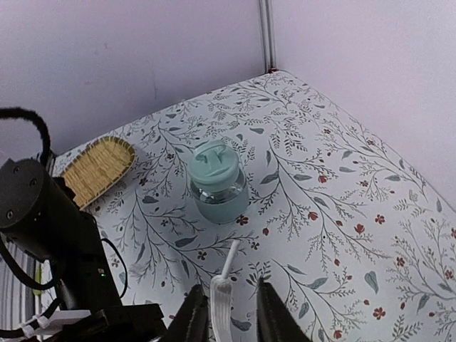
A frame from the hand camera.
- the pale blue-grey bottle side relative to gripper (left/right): Left.
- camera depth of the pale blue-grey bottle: 12 inches.
